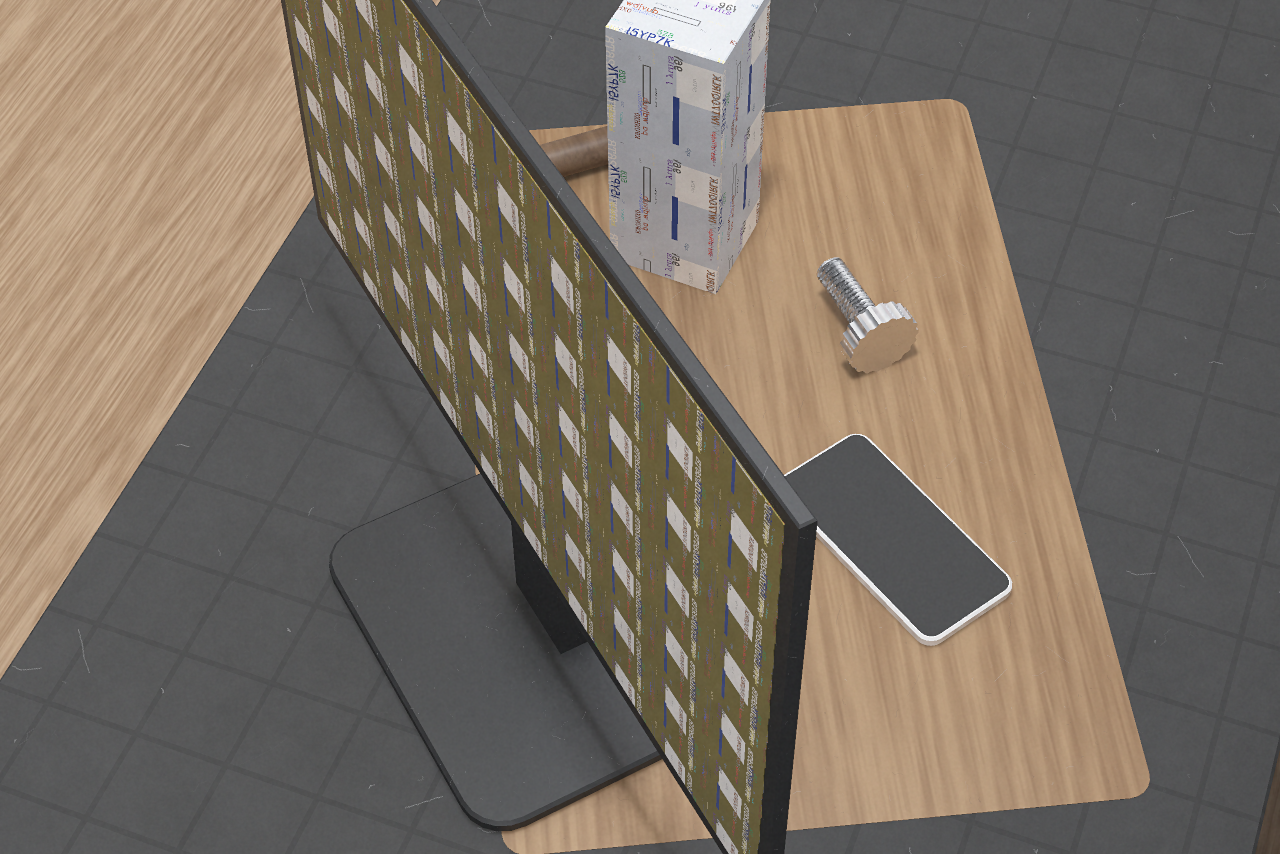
How far back from the lens is the phone located at [898, 540]? I need it in feet. Digits only.
4
Estimate the distance between the camera and the bolt located at [868, 322]. I need it in feet. Digits only.
4
If you measured straight from the box located at [685, 133] to the monitor located at [562, 455] with a ruler, what would you get? I need it in feet. Digits only.
1
Measure how far the bolt located at [868, 322] and pixel [541, 737] are from each other. I need it in feet. Digits only.
1
Is the monitor located at [562, 455] nearer the camera than pixel [395, 613], or is it the reverse?
monitor located at [562, 455]
Tell me the distance from the viewpoint to the box located at [685, 133]. I need it in feet. Digits only.
4
For this image, determine the depth of pixel [808, 423]. I need it in feet. Digits only.
5
